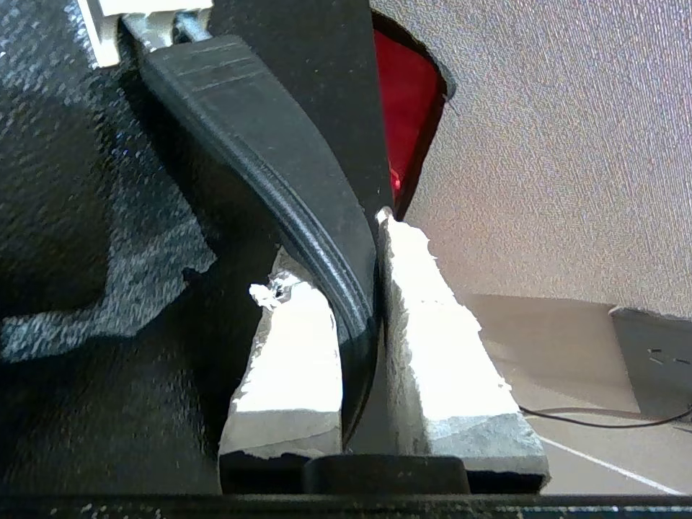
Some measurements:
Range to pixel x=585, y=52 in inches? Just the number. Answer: 8.2
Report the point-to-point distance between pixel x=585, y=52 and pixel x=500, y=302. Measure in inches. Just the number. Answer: 9.5
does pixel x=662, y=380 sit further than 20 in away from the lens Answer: Nope.
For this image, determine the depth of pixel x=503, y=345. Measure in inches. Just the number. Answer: 18.6
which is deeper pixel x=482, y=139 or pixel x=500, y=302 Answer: pixel x=500, y=302
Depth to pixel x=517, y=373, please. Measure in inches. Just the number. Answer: 20.0
